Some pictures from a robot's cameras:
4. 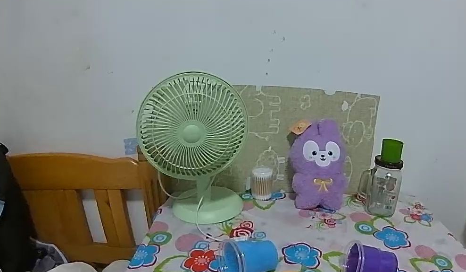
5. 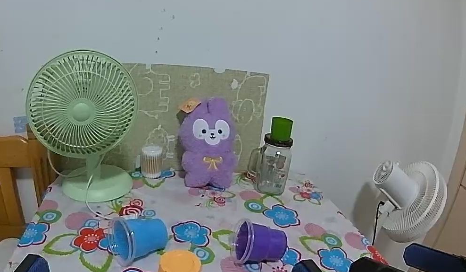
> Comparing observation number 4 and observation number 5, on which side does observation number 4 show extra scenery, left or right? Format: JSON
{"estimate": "left"}
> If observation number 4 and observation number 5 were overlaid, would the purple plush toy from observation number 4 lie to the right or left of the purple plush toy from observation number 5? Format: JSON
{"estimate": "right"}
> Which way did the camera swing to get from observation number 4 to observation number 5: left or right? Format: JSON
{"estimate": "right"}
